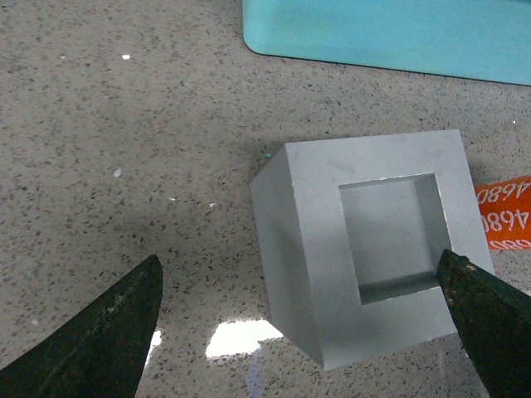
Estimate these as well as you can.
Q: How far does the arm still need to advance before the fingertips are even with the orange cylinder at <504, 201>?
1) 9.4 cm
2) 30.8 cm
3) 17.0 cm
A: 1)
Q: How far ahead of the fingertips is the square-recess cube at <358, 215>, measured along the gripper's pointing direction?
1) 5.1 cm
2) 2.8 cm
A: 1)
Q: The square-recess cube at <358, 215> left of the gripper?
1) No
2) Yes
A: 1)
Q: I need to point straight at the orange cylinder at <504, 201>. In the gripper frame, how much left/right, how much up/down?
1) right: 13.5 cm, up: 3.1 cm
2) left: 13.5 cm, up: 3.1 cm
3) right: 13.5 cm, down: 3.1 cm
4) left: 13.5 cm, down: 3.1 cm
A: 3)
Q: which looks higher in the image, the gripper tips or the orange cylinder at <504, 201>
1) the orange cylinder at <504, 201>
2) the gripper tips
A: 1)
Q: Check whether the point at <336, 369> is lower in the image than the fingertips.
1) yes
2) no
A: 1)
